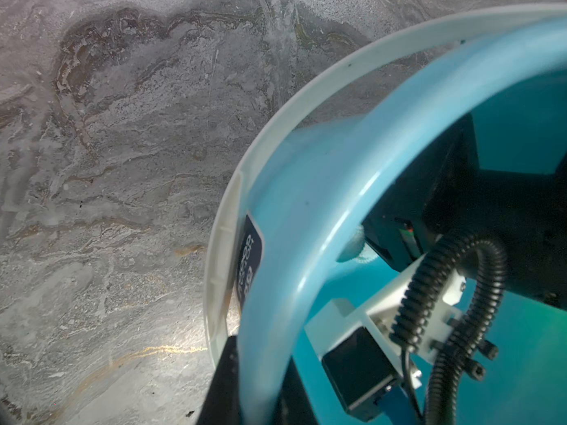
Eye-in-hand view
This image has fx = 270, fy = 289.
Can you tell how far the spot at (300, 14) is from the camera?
11.8 inches.
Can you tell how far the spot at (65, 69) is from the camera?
8.3 inches.
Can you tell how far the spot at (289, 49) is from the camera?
11.6 inches.
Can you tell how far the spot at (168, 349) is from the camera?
9.7 inches.
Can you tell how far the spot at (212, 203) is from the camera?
10.3 inches.
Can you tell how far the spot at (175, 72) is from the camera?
9.7 inches.
